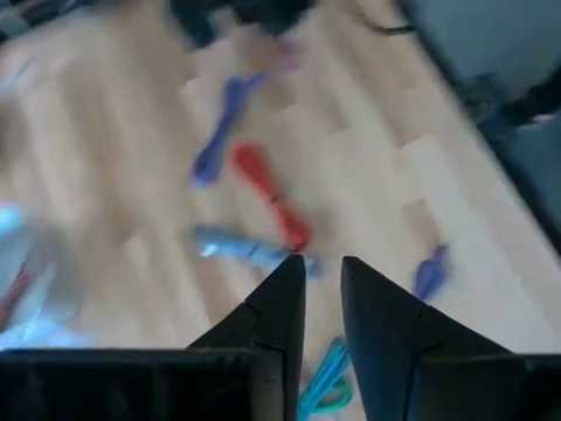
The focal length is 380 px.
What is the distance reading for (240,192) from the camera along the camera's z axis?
491 mm

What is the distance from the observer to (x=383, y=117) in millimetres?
493

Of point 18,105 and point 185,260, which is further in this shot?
point 18,105

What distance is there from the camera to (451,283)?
0.435 meters

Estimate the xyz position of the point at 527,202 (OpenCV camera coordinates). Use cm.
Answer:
(30.0, -0.9, 44.7)

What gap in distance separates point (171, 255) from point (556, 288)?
46.0cm

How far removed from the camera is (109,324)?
1.539 feet

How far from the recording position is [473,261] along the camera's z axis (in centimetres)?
43.8

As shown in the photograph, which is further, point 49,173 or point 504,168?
point 49,173

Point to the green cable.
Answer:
[324,374]

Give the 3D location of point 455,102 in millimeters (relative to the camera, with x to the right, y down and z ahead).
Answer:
(228, -141, 487)

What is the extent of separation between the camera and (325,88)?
0.513 meters

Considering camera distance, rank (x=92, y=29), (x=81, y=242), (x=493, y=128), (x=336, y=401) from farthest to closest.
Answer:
(x=92, y=29) > (x=81, y=242) > (x=493, y=128) > (x=336, y=401)

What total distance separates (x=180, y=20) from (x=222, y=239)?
244mm

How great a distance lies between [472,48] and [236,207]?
137.7 cm

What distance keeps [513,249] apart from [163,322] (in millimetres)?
429

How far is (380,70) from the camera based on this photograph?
1.673ft

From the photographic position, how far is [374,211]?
1.528ft
